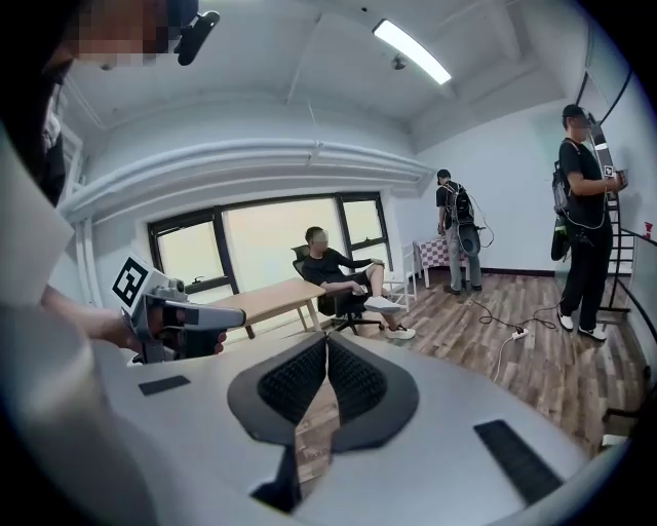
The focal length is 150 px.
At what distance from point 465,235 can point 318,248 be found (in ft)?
6.17

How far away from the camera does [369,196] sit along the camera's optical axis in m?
2.52

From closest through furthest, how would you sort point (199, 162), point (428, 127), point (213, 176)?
point (199, 162)
point (213, 176)
point (428, 127)

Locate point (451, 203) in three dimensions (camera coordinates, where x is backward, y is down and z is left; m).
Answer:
(-1.624, -0.698, -1.531)

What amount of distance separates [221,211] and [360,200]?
2.04 metres

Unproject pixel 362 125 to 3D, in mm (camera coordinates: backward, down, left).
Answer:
(-2025, -2145, -516)

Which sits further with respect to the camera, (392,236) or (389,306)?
(392,236)

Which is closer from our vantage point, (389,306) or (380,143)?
(389,306)

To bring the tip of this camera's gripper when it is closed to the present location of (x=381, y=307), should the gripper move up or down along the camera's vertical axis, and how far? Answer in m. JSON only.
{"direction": "down", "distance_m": 0.322}

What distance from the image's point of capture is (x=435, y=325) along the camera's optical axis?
4.567 feet

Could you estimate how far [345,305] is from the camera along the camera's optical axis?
54.80 inches

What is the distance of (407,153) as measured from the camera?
2.49m

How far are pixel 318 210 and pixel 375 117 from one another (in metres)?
2.08

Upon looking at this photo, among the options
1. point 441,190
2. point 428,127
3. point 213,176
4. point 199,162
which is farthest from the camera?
point 428,127

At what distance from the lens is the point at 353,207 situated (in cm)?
242.2

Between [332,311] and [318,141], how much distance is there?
165.8 centimetres

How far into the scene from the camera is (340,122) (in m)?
1.84

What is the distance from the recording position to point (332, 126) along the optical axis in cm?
178.8

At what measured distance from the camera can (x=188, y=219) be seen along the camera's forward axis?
1.37 m

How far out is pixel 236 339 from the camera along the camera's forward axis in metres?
1.67

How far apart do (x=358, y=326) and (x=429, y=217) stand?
248.3 cm

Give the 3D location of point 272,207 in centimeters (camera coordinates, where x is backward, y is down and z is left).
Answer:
(-186.3, -66.2, 74.7)

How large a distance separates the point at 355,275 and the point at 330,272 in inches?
11.07

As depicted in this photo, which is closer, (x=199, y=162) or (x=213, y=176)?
(x=199, y=162)

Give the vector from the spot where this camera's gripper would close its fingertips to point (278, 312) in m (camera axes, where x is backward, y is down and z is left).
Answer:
(-0.891, 0.317, 0.349)

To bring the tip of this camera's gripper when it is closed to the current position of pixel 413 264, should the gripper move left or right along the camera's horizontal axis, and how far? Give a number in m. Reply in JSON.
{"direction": "right", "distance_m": 1.093}

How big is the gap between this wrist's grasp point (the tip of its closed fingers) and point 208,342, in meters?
0.17
